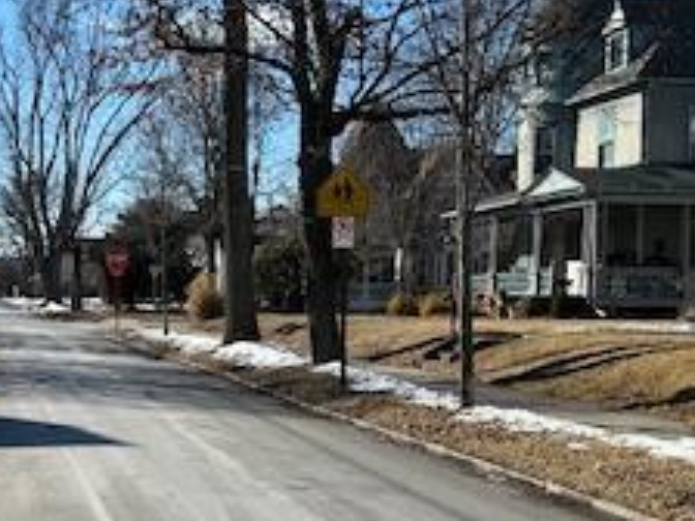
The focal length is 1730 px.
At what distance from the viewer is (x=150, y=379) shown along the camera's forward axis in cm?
3033

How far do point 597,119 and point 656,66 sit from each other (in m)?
4.70

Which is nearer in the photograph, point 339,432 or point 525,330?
point 339,432

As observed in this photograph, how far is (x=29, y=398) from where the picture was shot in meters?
24.2

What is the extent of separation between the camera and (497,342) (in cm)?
3115

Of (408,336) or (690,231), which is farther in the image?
(690,231)

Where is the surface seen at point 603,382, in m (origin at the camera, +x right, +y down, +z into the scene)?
(3.50, 1.70, 24.28)

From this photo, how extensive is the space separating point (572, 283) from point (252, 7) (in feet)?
67.0

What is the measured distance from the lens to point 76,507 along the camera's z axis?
41.6ft

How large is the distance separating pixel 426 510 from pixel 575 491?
1946 millimetres

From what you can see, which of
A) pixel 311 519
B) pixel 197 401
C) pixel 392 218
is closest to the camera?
pixel 311 519

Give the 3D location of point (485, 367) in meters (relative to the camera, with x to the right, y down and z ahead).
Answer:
(2.25, 1.76, 28.77)

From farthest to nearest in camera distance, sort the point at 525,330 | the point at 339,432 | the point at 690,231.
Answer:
the point at 690,231 → the point at 525,330 → the point at 339,432

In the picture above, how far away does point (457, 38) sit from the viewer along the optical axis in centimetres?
2602

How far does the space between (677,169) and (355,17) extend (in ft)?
77.7

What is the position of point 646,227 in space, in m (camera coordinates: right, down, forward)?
(8.03, -0.86, 48.08)

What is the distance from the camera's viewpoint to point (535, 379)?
2640 cm

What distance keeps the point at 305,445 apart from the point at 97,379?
11554 millimetres

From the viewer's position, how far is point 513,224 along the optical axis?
187ft

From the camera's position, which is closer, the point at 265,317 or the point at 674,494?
the point at 674,494

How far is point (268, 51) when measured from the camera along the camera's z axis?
32.6 meters

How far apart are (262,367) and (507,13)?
32.5ft

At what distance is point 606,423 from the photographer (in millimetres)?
19517
